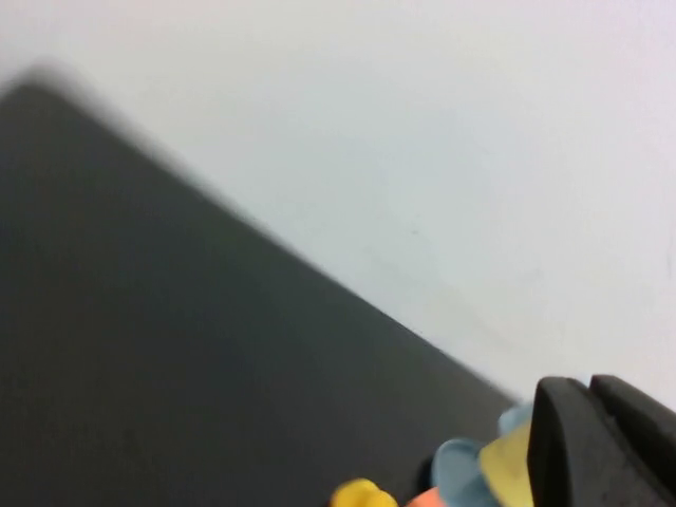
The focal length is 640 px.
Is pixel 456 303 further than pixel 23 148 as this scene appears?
Yes

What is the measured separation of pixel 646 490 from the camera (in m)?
0.081

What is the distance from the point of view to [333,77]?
0.569 metres

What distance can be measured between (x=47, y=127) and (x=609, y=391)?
1.602 ft

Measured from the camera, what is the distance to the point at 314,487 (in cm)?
44.7

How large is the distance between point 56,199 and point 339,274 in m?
0.312

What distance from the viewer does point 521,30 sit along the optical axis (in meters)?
0.556

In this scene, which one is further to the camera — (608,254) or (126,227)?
(608,254)

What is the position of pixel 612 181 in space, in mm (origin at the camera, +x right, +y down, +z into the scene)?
(271, -78, 646)

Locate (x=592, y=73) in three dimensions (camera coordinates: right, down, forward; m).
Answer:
(0.227, -0.168, 0.585)

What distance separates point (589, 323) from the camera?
0.749 meters

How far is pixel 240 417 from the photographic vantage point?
44.0 centimetres

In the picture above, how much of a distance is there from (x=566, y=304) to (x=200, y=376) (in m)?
0.458

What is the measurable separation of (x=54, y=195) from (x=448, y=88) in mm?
341

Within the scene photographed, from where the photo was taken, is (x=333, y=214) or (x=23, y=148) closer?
(x=23, y=148)

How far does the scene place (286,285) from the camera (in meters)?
0.614

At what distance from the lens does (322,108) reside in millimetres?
583

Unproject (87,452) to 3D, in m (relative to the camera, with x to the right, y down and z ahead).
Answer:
(-0.132, 0.101, 0.337)

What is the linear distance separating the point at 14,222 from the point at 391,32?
334 mm

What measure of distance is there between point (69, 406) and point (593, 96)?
50.7cm

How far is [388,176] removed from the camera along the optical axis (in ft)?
2.052
